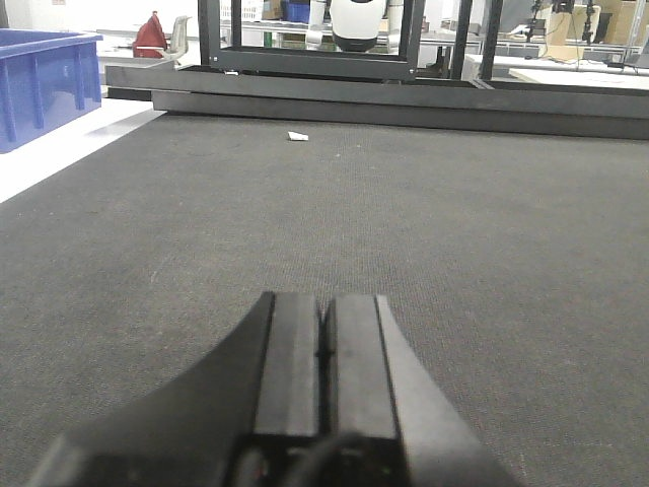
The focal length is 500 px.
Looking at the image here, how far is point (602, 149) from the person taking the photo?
864mm

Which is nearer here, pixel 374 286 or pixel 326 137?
pixel 374 286

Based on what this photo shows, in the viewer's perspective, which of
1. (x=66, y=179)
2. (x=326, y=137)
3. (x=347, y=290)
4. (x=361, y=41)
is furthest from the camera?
(x=361, y=41)

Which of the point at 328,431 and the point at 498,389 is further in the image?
the point at 498,389

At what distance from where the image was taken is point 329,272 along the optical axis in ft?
1.394

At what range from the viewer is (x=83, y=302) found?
1.199 feet

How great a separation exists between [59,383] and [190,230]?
22.1 centimetres

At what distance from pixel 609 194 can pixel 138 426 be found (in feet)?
2.344

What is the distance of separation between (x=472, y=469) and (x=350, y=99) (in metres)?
0.912

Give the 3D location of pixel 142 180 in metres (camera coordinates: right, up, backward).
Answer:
(-0.213, 0.046, -0.625)

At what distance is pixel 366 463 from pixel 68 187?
60.5 cm

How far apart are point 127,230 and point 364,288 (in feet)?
0.785

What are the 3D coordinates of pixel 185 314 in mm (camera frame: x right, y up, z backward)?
(-92, -69, -358)

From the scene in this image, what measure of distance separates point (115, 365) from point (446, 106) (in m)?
0.786

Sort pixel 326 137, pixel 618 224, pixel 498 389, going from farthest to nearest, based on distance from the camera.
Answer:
pixel 326 137 > pixel 618 224 > pixel 498 389

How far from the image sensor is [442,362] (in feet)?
1.054

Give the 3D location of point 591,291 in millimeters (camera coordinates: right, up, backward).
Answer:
(228, -62, -417)

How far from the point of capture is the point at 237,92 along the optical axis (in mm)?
945

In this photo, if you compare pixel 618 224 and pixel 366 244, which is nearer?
pixel 366 244

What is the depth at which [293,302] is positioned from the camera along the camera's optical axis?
108 millimetres

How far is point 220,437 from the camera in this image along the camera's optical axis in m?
0.064

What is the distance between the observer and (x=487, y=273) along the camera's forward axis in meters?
0.437

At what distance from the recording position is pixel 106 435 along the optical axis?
63mm
